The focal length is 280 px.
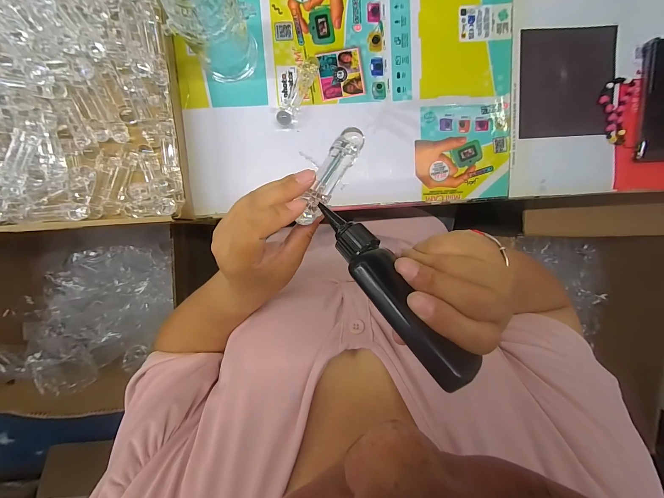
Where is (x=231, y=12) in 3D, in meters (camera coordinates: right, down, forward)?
(-0.103, -0.243, 0.289)

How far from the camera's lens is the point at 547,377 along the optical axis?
24.6 cm

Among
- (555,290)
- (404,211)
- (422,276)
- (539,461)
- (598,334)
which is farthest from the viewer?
(598,334)

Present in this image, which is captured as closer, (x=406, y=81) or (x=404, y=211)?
(x=406, y=81)

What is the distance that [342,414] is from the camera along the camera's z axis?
23.2 cm

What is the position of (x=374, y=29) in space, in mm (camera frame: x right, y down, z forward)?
(59, -301, 388)

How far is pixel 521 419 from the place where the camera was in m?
0.213

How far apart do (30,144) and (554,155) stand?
2.401ft

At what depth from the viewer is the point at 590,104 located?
408 millimetres

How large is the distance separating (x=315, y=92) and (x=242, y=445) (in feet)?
1.349

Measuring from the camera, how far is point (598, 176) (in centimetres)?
43.1

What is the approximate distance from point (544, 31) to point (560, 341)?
423 millimetres

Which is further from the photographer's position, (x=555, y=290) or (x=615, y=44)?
(x=615, y=44)

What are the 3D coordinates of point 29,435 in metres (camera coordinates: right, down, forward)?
(-1.382, 0.849, 1.288)

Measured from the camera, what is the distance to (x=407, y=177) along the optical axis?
1.364 ft

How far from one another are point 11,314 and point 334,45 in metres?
0.873

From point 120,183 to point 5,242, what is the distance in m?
0.479

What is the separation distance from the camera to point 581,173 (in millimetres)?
440

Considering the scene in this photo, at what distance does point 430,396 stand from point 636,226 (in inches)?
25.31

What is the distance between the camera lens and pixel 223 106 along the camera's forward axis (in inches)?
15.42

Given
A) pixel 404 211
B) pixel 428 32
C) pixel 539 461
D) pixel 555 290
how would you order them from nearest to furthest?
pixel 539 461 → pixel 555 290 → pixel 428 32 → pixel 404 211

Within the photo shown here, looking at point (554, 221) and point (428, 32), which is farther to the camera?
point (554, 221)

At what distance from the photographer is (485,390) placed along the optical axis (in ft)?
0.770
